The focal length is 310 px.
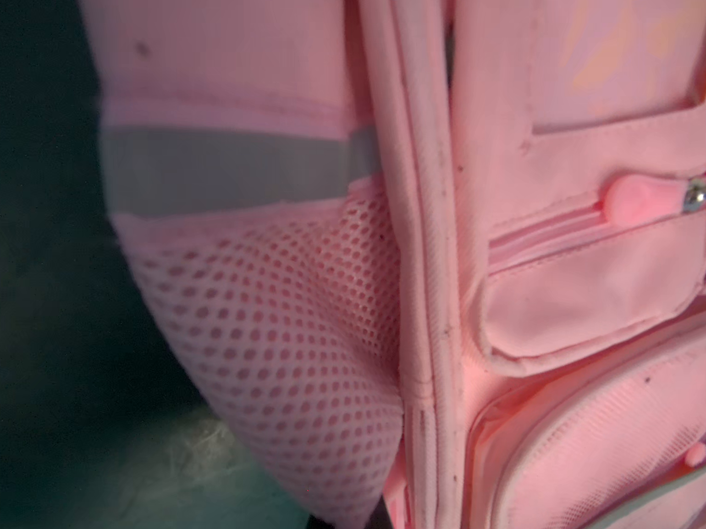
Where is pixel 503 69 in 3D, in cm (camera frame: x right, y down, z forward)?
(3.4, -4.1, 7.3)

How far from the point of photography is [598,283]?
100 mm

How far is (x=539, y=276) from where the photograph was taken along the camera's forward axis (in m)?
0.093

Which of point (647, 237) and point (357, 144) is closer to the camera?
point (357, 144)

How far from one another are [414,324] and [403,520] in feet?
0.233

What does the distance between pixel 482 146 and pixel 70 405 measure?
117 millimetres

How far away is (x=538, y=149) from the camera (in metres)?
0.082

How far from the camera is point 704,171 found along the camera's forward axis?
0.104m

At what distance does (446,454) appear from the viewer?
3.63 inches

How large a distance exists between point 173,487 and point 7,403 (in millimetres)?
49

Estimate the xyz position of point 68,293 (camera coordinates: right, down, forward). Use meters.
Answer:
(-0.065, 0.006, 0.069)

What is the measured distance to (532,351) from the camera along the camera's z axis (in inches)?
3.90

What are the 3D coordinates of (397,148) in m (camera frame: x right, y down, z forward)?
(0.009, -0.022, 0.066)

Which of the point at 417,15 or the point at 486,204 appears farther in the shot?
the point at 486,204

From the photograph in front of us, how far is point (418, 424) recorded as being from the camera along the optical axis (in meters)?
0.089

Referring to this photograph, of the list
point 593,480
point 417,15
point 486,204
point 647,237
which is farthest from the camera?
point 593,480

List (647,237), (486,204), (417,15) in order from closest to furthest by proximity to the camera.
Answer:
(417,15) < (486,204) < (647,237)

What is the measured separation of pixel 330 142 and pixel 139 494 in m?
0.107

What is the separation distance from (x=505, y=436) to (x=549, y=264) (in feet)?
0.207

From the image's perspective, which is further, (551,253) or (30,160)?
(551,253)

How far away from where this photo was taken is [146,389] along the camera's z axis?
0.082 metres

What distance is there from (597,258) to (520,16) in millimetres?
69

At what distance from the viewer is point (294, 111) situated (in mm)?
59
